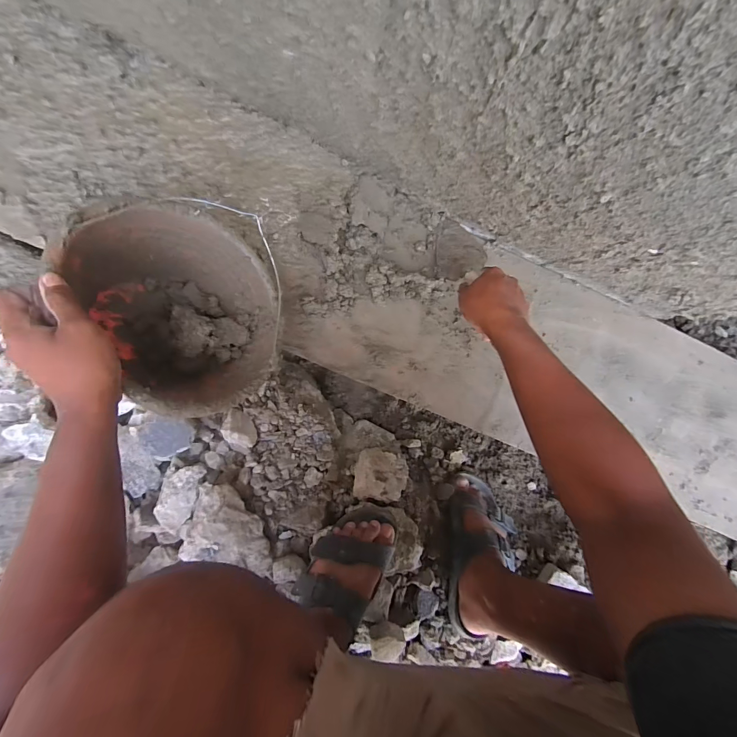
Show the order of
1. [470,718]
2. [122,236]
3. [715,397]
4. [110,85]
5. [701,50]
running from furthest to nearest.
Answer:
1. [715,397]
2. [110,85]
3. [122,236]
4. [470,718]
5. [701,50]

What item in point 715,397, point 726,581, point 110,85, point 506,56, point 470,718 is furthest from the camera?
point 715,397

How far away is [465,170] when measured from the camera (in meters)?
0.47

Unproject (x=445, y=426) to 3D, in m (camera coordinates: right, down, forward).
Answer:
(0.154, 0.116, 0.721)

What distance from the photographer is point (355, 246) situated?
2.001 feet

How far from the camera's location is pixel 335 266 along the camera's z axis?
596mm

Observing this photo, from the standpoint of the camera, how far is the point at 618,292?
2.089 ft

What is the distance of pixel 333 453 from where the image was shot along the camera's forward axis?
1.947 feet

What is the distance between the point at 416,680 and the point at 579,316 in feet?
2.04

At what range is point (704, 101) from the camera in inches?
10.22

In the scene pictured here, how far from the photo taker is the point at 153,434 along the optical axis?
52.9 cm

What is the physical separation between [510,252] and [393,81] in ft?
1.25

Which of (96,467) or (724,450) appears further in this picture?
(724,450)

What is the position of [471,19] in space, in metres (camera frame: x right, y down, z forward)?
(0.078, -0.264, 0.274)

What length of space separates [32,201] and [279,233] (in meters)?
0.36

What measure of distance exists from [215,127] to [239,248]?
24.8 cm

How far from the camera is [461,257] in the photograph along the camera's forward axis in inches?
24.22

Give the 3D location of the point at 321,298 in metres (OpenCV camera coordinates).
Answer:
(-0.078, -0.117, 0.606)

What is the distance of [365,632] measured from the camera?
22.28 inches

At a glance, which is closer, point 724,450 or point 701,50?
point 701,50

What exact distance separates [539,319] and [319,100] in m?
0.50

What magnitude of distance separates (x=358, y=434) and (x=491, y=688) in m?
0.38

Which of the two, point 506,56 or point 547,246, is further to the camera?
point 547,246
